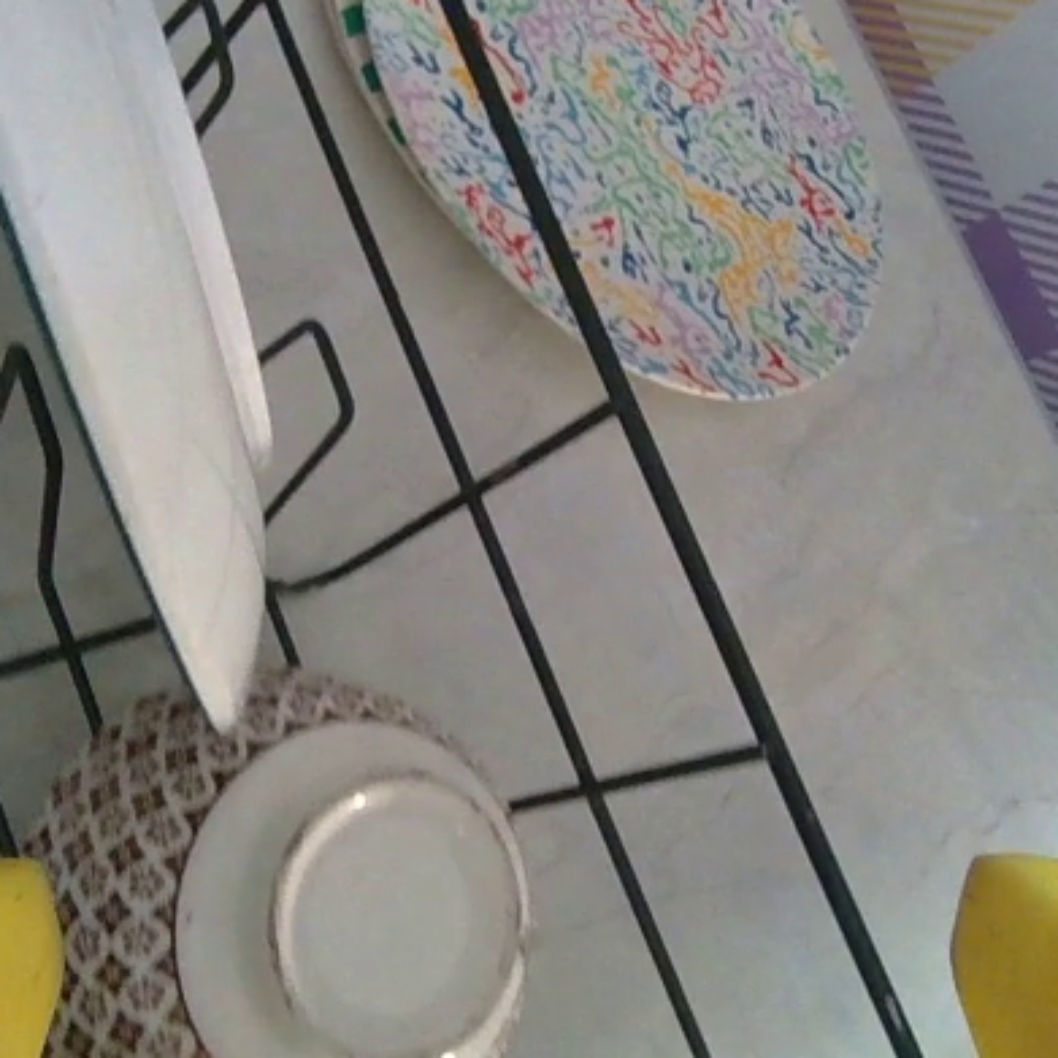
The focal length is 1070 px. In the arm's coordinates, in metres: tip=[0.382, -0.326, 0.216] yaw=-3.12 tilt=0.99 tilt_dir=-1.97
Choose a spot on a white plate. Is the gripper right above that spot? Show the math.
White plate: pixel (106, 269)
Going straight down, the gripper lands at: (133, 950)
Error right in the picture: about -0.038 m
Error up in the picture: about 0.068 m
Picture right, in the arm's axes = (cos(yaw), sin(yaw)) = (cos(-3.12), sin(-3.12)) = (-1.000, -0.022)
Picture up, in the arm's axes = (-sin(yaw), cos(yaw)) = (0.022, -1.000)
Move = error right * picture right + error up * picture up = -0.038 * (-1.000, -0.022) + 0.068 * (0.022, -1.000) = (0.039, -0.067) m
New position = tip + move = (0.382, -0.326) + (0.039, -0.067) = (0.421, -0.393) m
Length of the move = sqrt(0.039^2 + (-0.067)^2) = 0.078 m
Lined up (within 0.02 m)? 0.078 >= 0.02, so no
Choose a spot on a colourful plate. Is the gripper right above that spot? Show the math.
Colourful plate: pixel (621, 106)
Going straight down, the gripper lands at: (133, 950)
Error right in the picture: about 0.157 m
Error up in the picture: about 0.308 m
Picture right, in the arm's axes = (cos(yaw), sin(yaw)) = (cos(-3.12), sin(-3.12)) = (-1.000, -0.022)
Picture up, in the arm's axes = (-sin(yaw), cos(yaw)) = (0.022, -1.000)
Move = error right * picture right + error up * picture up = 0.157 * (-1.000, -0.022) + 0.308 * (0.022, -1.000) = (-0.150, -0.311) m
New position = tip + move = (0.382, -0.326) + (-0.150, -0.311) = (0.232, -0.637) m
Length of the move = sqrt((-0.150)^2 + (-0.311)^2) = 0.345 m
Lined up (within 0.02 m)? 0.345 >= 0.02, so no
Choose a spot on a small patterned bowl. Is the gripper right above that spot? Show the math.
Small patterned bowl: pixel (323, 945)
Going straight down, the gripper lands at: (133, 950)
Error right in the picture: about 0.029 m
Error up in the picture: about 0.000 m
Picture right, in the arm's axes = (cos(yaw), sin(yaw)) = (cos(-3.12), sin(-3.12)) = (-1.000, -0.022)
Picture up, in the arm's axes = (-sin(yaw), cos(yaw)) = (0.022, -1.000)
Move = error right * picture right + error up * picture up = 0.029 * (-1.000, -0.022) + 0.000 * (0.022, -1.000) = (-0.029, -0.001) m
New position = tip + move = (0.382, -0.326) + (-0.029, -0.001) = (0.353, -0.327) m
Length of the move = sqrt((-0.029)^2 + (-0.001)^2) = 0.029 m
Lined up (within 0.02 m)? 0.029 >= 0.02, so no
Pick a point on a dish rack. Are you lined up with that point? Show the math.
Dish rack: pixel (474, 493)
Going straight down, the gripper lands at: (133, 950)
Error right in the picture: about 0.067 m
Error up in the picture: about 0.104 m
Picture right, in the arm's axes = (cos(yaw), sin(yaw)) = (cos(-3.12), sin(-3.12)) = (-1.000, -0.022)
Picture up, in the arm's axes = (-sin(yaw), cos(yaw)) = (0.022, -1.000)
Move = error right * picture right + error up * picture up = 0.067 * (-1.000, -0.022) + 0.104 * (0.022, -1.000) = (-0.065, -0.105) m
New position = tip + move = (0.382, -0.326) + (-0.065, -0.105) = (0.317, -0.431) m
Length of the move = sqrt((-0.065)^2 + (-0.105)^2) = 0.123 m
Lined up (within 0.02 m)? 0.123 >= 0.02, so no
